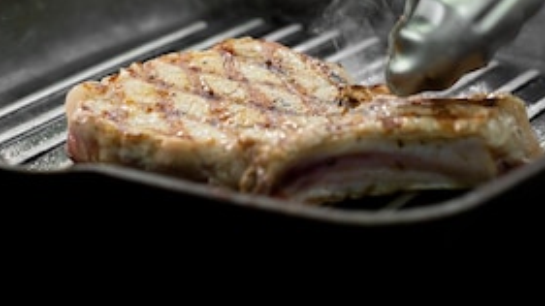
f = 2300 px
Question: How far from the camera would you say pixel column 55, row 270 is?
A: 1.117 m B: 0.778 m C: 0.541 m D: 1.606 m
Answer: B

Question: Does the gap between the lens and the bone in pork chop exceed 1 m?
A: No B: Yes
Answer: A

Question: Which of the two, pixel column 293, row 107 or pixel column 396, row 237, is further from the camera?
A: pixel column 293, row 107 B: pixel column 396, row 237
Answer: A

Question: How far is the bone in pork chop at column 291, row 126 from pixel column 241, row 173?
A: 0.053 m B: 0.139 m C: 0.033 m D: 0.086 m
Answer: C

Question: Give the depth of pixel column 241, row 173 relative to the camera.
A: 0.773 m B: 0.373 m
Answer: A

